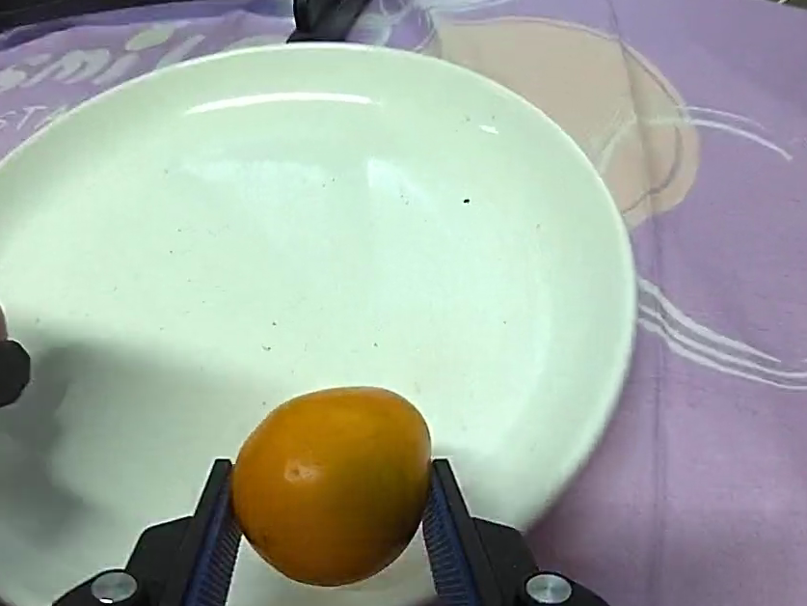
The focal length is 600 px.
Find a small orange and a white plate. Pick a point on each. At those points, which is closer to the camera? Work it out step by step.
Small orange: pixel (332, 476), depth ≈ 9.8 cm
White plate: pixel (230, 236), depth ≈ 22.4 cm
Depths: 9.8 < 22.4
Closer: small orange
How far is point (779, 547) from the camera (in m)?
0.127
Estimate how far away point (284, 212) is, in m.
0.229
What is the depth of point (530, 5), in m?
0.306
